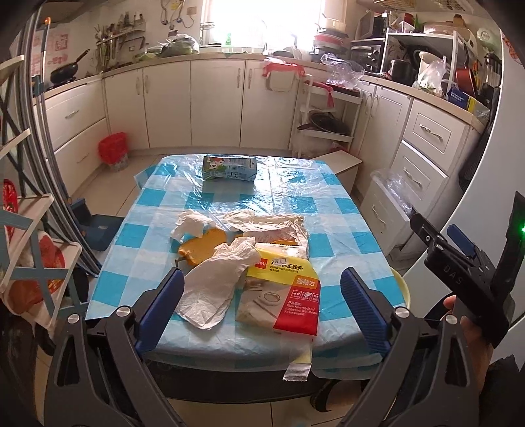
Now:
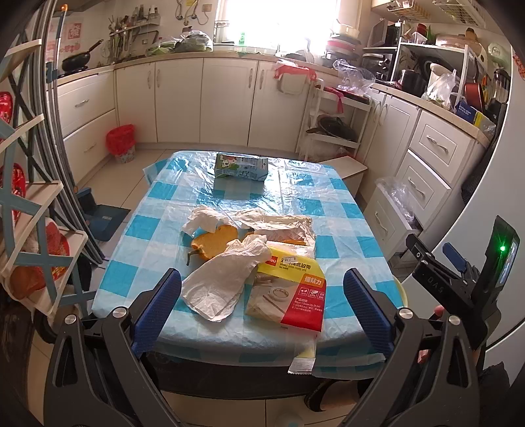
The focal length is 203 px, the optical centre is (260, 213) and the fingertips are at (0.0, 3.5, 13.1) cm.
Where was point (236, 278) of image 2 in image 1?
[226, 283]
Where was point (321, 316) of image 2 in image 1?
[316, 319]
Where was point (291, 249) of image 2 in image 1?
[282, 250]
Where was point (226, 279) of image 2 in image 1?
[216, 284]
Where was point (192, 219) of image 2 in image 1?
[180, 225]
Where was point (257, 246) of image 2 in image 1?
[245, 249]
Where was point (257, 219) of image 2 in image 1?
[246, 221]
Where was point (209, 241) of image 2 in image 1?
[198, 246]
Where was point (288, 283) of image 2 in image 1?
[279, 287]
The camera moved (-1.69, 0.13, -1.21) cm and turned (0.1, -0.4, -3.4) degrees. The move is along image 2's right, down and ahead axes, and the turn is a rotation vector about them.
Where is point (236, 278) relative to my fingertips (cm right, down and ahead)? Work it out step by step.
Match in image 1: (226, 283)
Lens distortion: too large to triangulate
Depth ~ 26.6 cm
Right of the camera ~ -3.3 cm
Down from the camera ~ 8.8 cm
From the fingertips = (right, down, depth) - fingertips = (-3.3, 8.8, 26.6) - (0.0, 3.5, 13.1) = (-3.3, 5.3, 13.5) cm
Between the fingers? no
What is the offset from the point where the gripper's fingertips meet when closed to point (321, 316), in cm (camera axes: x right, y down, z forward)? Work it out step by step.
Match in image 1: (316, 319)
Lens distortion: too large to triangulate
Depth ~ 23.0 cm
Right of the camera ~ 7.9 cm
Down from the camera ~ 13.3 cm
From the fingertips = (right, down, depth) - fingertips = (7.9, 13.3, 23.0) - (0.0, 3.5, 13.1) = (7.9, 9.8, 9.9) cm
Between the fingers? no
